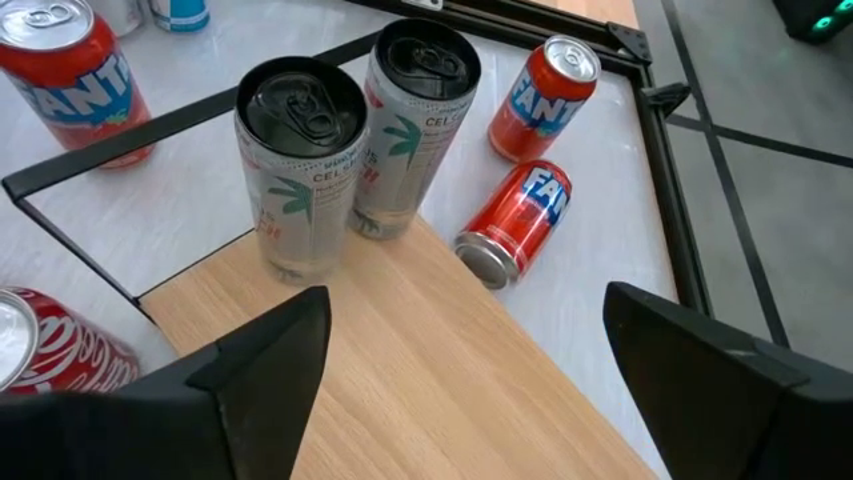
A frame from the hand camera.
**What is the position of the dark lid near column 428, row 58 in metres, measured from the camera along the axes x right, y down, z forward?**
[0.001, -0.091, 0.218]

